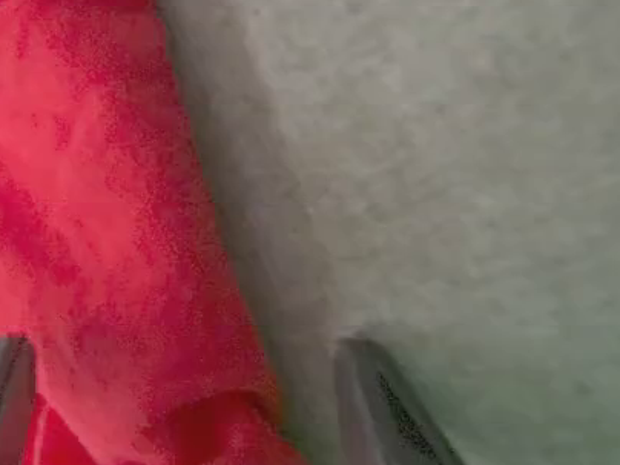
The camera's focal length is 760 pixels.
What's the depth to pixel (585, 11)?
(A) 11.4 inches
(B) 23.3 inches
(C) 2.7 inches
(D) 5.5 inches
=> C
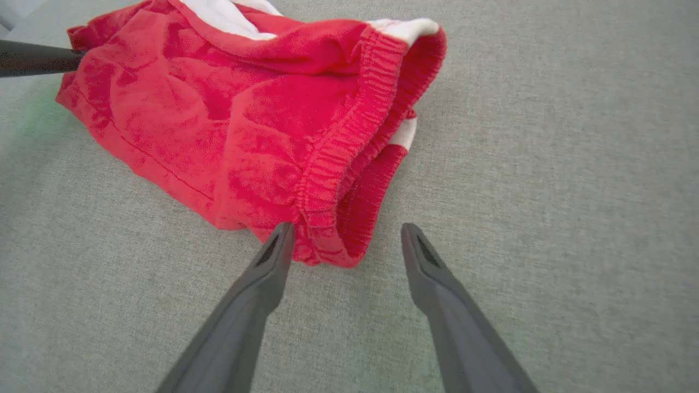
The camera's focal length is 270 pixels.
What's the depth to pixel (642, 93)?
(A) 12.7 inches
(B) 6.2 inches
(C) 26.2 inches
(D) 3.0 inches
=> B
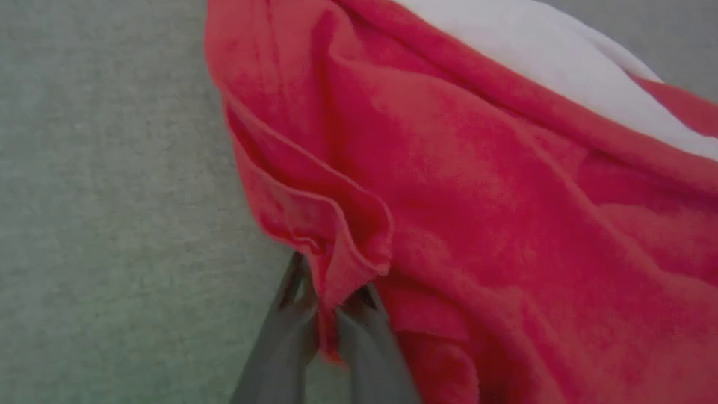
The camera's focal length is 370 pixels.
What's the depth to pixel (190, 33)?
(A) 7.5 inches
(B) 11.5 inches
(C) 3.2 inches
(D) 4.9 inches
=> D
